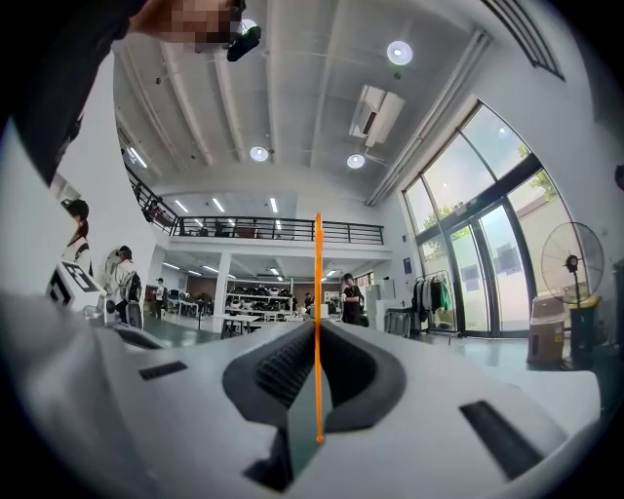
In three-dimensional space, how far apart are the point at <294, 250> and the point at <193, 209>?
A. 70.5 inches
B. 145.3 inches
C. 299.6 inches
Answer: C
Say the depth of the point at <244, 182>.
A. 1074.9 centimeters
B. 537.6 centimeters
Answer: B
